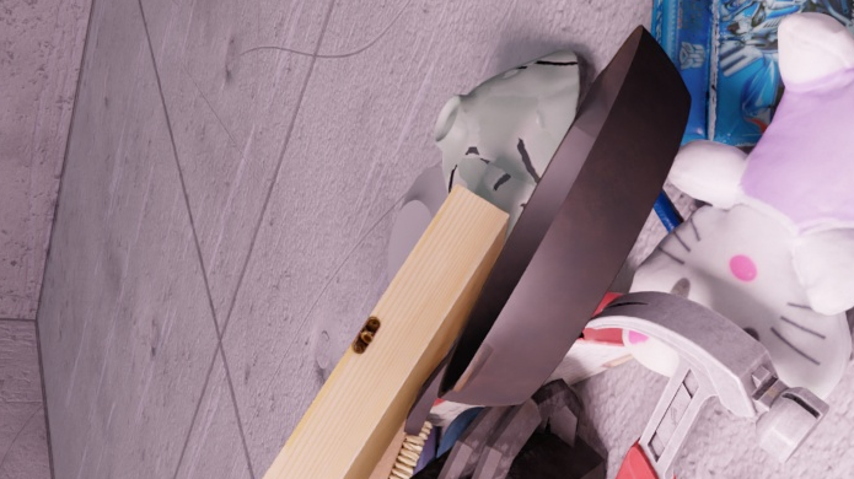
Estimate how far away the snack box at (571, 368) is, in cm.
86.1
